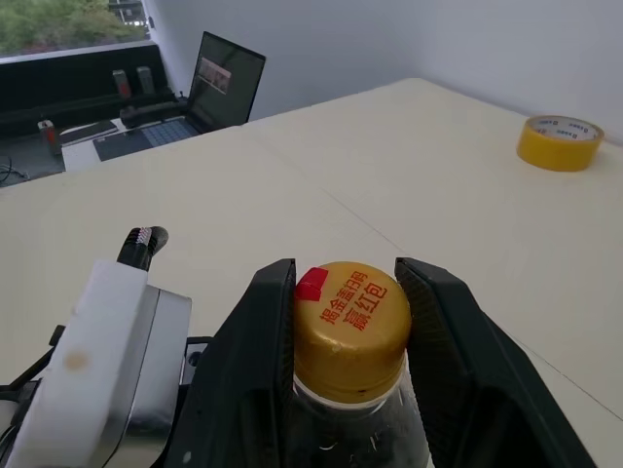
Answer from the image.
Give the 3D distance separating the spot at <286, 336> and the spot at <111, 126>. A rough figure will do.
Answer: 1.02 metres.
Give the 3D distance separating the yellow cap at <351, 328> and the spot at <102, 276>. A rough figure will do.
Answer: 0.06 metres.
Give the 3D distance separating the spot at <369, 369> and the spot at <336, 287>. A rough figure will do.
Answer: 0.02 metres.
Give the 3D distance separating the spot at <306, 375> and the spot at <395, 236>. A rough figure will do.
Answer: 0.32 metres.
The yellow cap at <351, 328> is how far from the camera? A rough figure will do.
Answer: 0.08 metres.
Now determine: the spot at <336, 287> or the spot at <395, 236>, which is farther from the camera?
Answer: The spot at <395, 236>.
